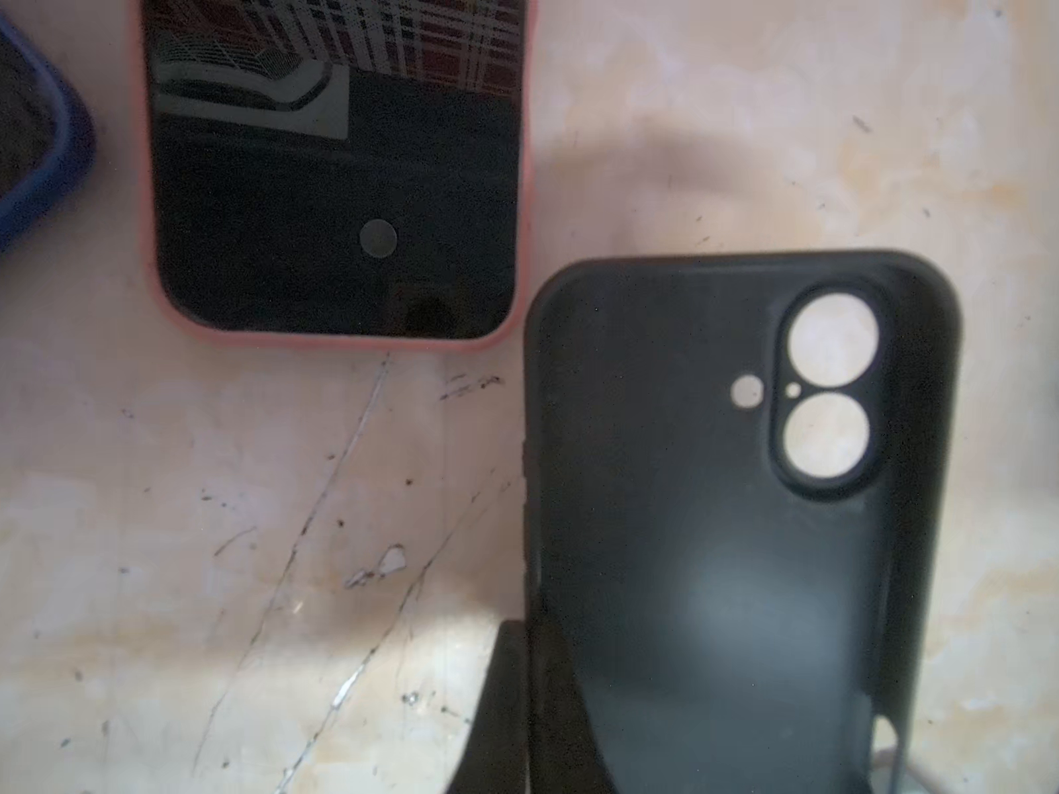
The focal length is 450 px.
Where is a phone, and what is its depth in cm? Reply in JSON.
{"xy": [336, 139], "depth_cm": 8.8}
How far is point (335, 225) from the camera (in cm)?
9.0
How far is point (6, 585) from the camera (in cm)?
9.2
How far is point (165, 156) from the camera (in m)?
0.082
